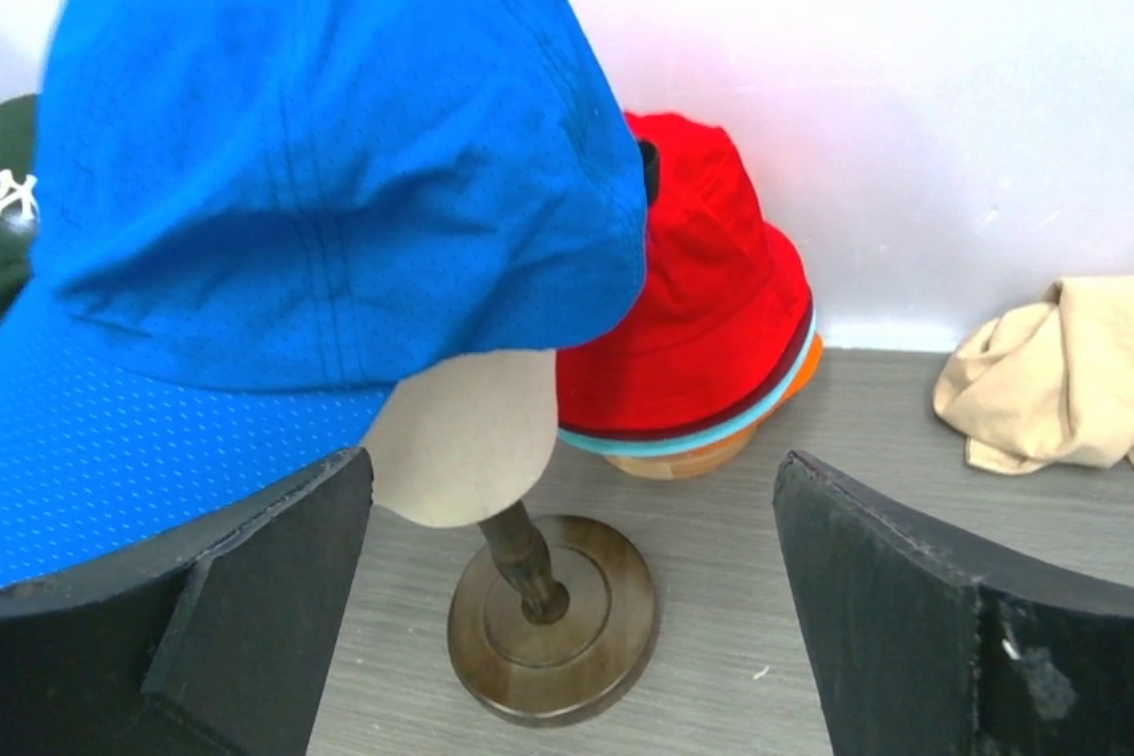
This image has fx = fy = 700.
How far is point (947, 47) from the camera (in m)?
0.460
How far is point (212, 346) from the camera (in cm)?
19.6
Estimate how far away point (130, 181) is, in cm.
17.5
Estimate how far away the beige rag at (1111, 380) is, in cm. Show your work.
Actual size ≈ 13.5 cm
Edge pixels: (1098, 466), (1127, 276)
Size in pixels = √((1127 − 1098)² + (466 − 276)²) = 192 px
Depth = focal length × actual size / size in pixels = 700 × 13.5 / 192 = 49.2 cm
